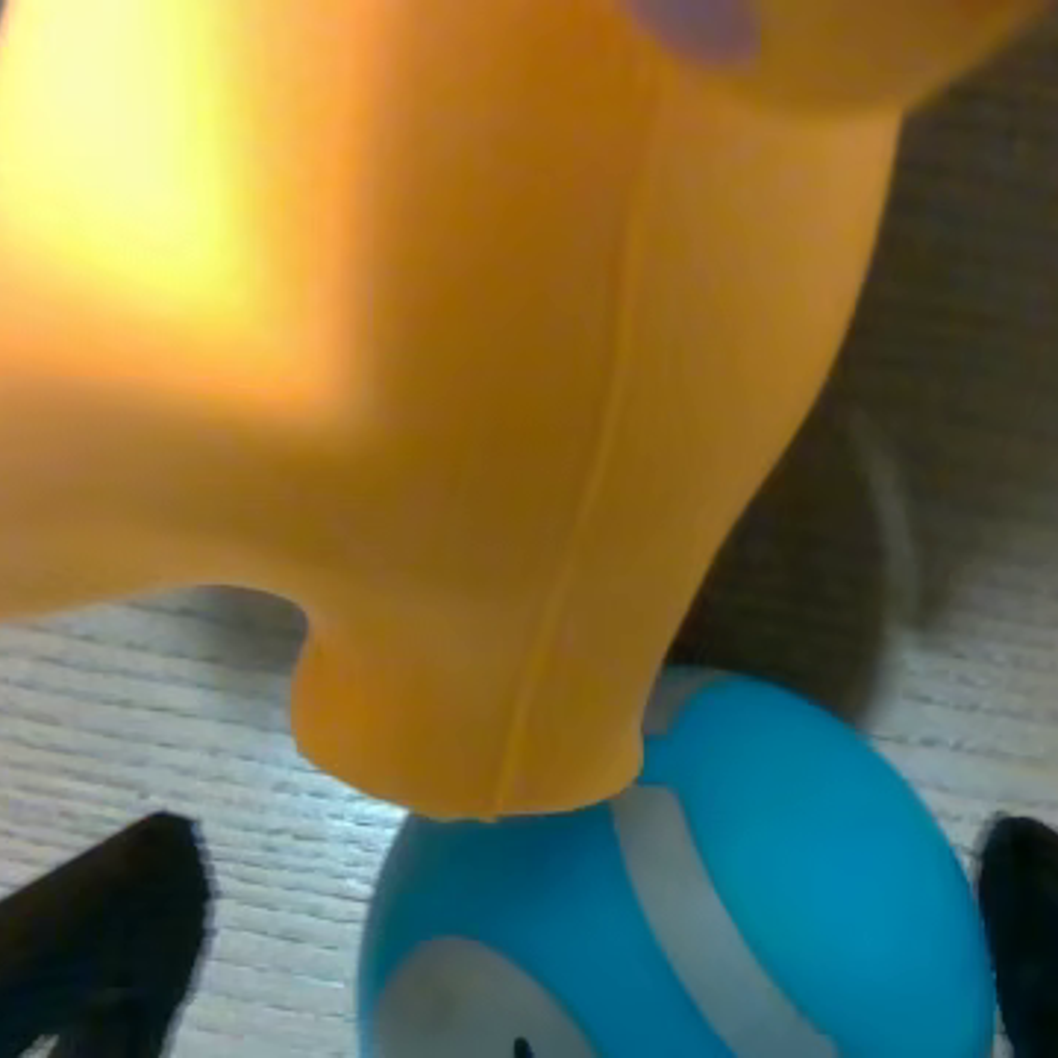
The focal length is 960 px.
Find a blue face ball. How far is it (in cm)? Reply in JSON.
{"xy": [727, 915], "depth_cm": 6.7}
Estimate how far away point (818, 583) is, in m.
0.113
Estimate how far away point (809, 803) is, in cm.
7.5
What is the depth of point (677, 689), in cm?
8.5
